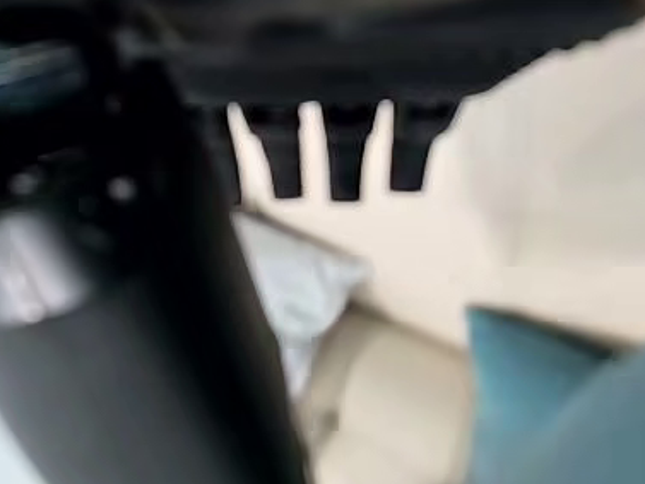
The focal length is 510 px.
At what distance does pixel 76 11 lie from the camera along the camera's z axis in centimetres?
5.4

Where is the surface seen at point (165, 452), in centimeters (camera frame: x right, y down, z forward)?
(-2.2, 3.0, 7.6)

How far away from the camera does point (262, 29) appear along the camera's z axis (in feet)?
0.193

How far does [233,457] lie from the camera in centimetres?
8.4

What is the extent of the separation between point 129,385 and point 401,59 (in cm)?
5.6

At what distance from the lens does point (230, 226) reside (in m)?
0.074

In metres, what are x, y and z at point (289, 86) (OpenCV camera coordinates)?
(-0.005, -0.023, 0.076)

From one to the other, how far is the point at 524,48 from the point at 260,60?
0.122 feet

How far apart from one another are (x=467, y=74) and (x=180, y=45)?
4.3cm

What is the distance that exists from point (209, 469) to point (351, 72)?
0.208 ft

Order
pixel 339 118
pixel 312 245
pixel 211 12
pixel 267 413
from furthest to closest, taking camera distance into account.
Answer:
pixel 312 245, pixel 339 118, pixel 267 413, pixel 211 12

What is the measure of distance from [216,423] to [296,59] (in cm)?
5.4

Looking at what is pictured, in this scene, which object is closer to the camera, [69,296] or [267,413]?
[69,296]

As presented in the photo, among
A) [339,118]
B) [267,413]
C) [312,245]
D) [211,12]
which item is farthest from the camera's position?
[312,245]

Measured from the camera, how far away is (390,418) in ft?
2.760

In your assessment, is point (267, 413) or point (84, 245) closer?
point (84, 245)

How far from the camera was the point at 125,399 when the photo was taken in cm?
6.9

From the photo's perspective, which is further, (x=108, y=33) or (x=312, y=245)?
(x=312, y=245)

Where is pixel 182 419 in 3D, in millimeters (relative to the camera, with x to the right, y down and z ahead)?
(-19, 25, 75)

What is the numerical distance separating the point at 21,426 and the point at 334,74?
0.213 ft

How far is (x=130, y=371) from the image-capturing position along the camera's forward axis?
0.219ft

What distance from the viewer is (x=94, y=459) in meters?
0.075

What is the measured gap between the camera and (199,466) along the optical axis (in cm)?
8.1
